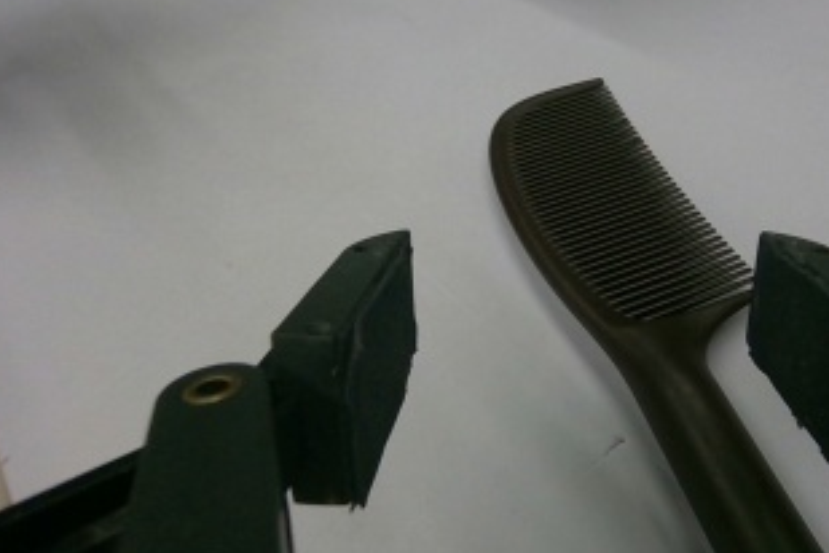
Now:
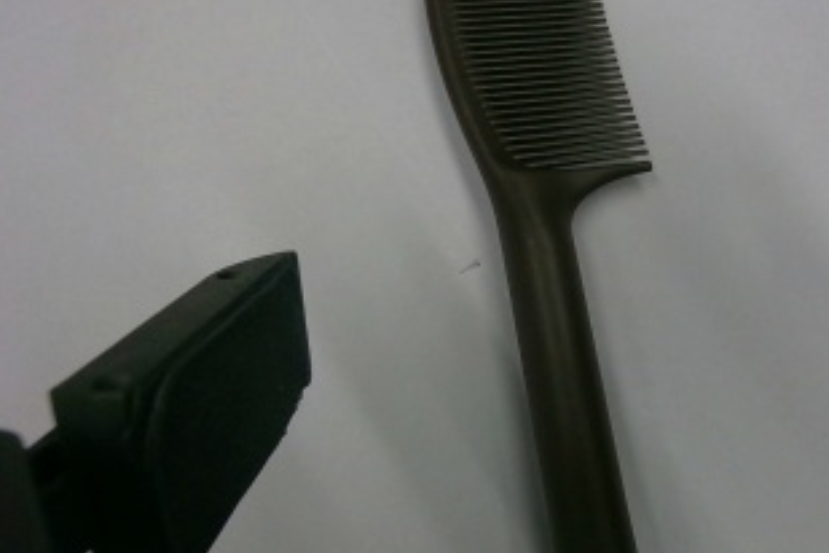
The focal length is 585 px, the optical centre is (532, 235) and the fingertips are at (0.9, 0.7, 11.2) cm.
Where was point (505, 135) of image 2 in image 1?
[611, 298]
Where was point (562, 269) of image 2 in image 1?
[716, 414]
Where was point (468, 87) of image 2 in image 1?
[558, 261]
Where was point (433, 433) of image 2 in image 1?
out of view
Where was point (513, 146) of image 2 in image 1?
[622, 306]
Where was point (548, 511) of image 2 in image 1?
out of view
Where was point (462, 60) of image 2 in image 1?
[546, 238]
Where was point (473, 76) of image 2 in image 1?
[560, 249]
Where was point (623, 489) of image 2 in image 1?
out of view
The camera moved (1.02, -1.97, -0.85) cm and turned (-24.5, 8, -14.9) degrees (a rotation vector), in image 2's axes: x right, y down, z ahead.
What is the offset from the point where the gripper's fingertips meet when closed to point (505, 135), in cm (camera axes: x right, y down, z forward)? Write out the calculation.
Same point in image 1: (611, 298)
Lens distortion: small
Corrected for the turn = (611, 298) rotated by (24.5, -8, 14.9) degrees = (544, 52)
Parallax in y = 52 − 135 = -83 px
Pixels from centre = 52 − 235 = -183 px
Depth = (focal length × move down − pixels from centre × move ahead) / parallax = (585 × (-1.97) − (-183) × (-0.85)) / (-83) = (-1152.45 − 155.55) / (-83) = -1308 / (-83) = 15.8 cm
Right of the camera = (x − centre x) × depth / focal length = (505 − 532) × 15.8 / 585 = -0.7 cm
Down from the camera = (y − centre y) × depth / focal length = (135 − 235) × 15.8 / 585 = -2.7 cm
Offset = (right, down, depth) − fingertips = (-0.7, -2.7, 15.8) − (0.9, 0.7, 11.2) = (-1.6, -3.4, 4.6) cm
If I closed now, would that point be between the fingertips? no
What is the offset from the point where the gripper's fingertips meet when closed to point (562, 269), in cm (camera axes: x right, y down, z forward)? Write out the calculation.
Same point in image 1: (716, 414)
Lens distortion: small
Corrected for the turn = (716, 414) rotated by (24.5, -8, 14.9) degrees = (606, 187)
Parallax in y = 187 − 269 = -82 px
Pixels from centre = 187 − 235 = -48 px
Depth = (focal length × move down − pixels from centre × move ahead) / parallax = (585 × (-1.97) − (-48) × (-0.85)) / (-82) = (-1152.45 − 40.8) / (-82) = -1193.25 / (-82) = 14.6 cm
Right of the camera = (x − centre x) × depth / focal length = (562 − 532) × 14.6 / 585 = 0.7 cm
Down from the camera = (y − centre y) × depth / focal length = (269 − 235) × 14.6 / 585 = 0.8 cm
Offset = (right, down, depth) − fingertips = (0.7, 0.8, 14.6) − (0.9, 0.7, 11.2) = (-0.2, 0.1, 3.4) cm
If I closed now, would that point be between the fingertips? no
